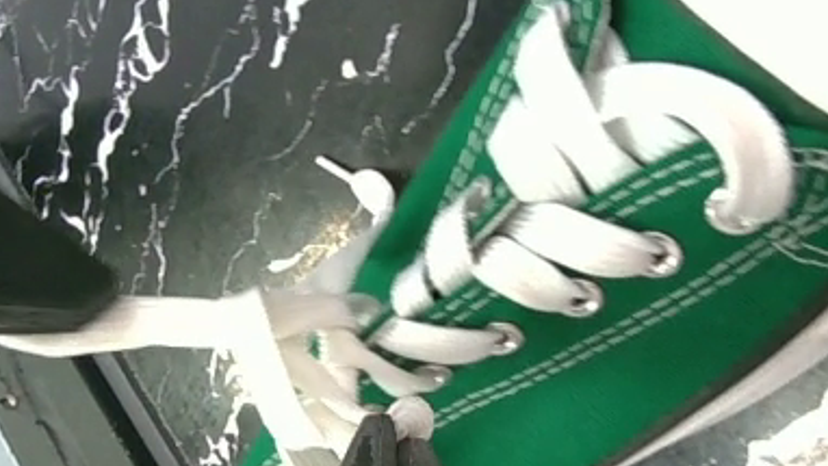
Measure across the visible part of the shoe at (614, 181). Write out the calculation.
Actual size ≈ 8.6 cm
Edge pixels: (501, 43), (780, 383)
Apparent size = √((780 - 501)² + (383 - 43)²) = 440 px
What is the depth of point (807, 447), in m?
0.182
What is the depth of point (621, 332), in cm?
16.5
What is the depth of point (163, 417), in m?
0.379
